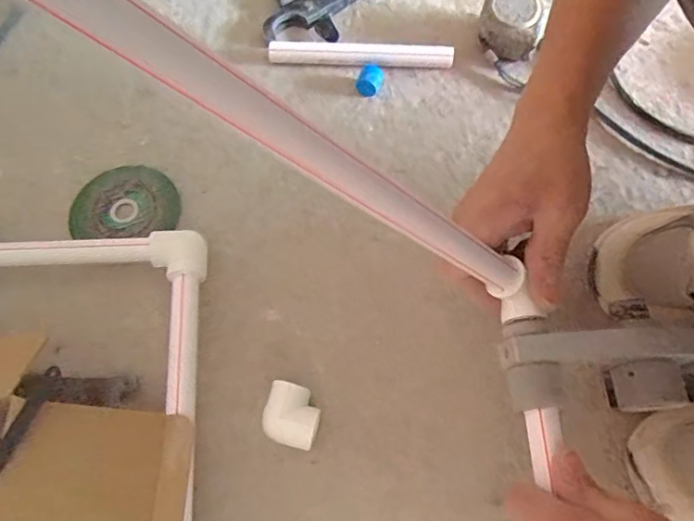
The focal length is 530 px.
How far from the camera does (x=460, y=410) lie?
1.361 ft

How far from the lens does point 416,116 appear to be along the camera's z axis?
0.520 meters

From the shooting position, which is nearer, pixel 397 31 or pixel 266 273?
pixel 266 273

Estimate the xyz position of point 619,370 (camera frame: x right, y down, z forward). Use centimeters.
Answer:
(17.9, 7.2, 34.7)

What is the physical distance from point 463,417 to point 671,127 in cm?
35.2

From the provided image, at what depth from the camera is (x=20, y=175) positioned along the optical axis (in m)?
0.478

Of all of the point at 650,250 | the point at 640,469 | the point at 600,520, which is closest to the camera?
the point at 600,520

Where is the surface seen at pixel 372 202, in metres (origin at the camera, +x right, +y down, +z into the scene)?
(0.011, -0.026, 0.241)

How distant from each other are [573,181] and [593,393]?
181 millimetres

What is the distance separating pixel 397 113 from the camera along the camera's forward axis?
521 millimetres

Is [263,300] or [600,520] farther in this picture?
[263,300]

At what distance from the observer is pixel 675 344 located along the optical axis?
337 millimetres

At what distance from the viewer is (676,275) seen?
402 mm

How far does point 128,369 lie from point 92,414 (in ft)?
0.278

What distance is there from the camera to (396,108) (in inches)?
20.61

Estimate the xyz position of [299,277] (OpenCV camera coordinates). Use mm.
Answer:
(-41, 15, 461)

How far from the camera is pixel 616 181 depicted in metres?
0.496

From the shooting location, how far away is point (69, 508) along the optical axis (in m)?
0.327

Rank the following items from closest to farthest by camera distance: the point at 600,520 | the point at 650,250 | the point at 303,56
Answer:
the point at 600,520 → the point at 650,250 → the point at 303,56

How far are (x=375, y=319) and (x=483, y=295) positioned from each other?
0.386 ft

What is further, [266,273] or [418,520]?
[266,273]

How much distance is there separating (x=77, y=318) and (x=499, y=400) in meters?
0.348

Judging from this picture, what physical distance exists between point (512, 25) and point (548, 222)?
278 mm
